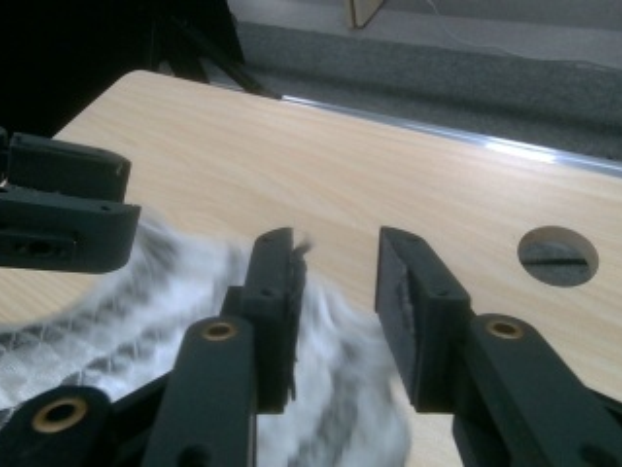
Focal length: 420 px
* **true distance the surface at 558,26 to the cloth at 156,283:** 160.4 cm
* **distance the surface at 133,191 to the surface at 337,141:** 21.2 cm
* **estimated 3D distance, the surface at 494,156 to the surface at 98,211:** 33.2 cm
* **the cloth at 156,283 depth (from camera):** 34.4 cm
